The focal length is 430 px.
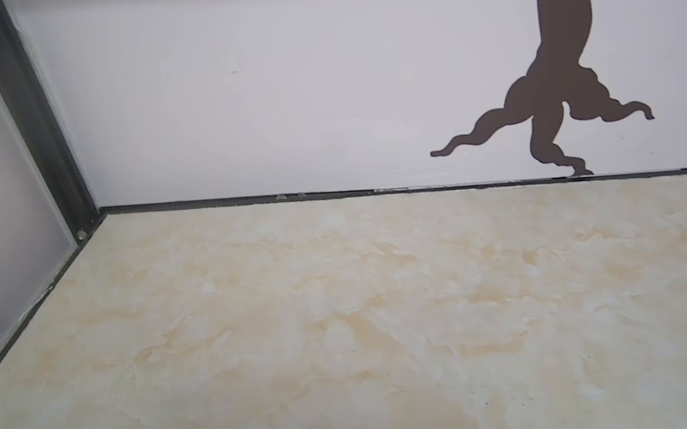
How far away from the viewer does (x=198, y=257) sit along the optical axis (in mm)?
442

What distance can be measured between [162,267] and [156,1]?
260 millimetres

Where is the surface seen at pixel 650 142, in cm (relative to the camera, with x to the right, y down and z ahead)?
(36.4, -7.9, 53.5)

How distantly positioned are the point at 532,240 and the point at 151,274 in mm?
384

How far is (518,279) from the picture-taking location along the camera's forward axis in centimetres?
38.7

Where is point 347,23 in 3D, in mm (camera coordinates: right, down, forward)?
(2, -190, 460)

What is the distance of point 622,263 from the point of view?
39.7 centimetres

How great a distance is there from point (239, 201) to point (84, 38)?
0.24m

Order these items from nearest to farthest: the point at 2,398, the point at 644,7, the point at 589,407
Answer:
1. the point at 589,407
2. the point at 2,398
3. the point at 644,7

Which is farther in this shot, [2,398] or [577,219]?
[577,219]

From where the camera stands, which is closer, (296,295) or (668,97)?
(296,295)

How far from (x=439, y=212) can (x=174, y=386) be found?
0.31m

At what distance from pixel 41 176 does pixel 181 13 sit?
10.06 inches

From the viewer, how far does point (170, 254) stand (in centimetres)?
45.0

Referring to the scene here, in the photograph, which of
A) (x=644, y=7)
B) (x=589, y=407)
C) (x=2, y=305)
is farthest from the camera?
(x=644, y=7)

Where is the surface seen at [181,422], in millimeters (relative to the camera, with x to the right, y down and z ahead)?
(-118, 140, 295)

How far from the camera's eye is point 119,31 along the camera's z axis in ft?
1.48

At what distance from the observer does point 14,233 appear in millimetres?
451

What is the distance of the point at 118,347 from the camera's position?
13.86 inches

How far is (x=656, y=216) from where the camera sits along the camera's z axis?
0.45 meters

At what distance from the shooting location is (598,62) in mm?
494

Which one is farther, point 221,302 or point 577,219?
point 577,219

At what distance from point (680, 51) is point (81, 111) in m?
0.68
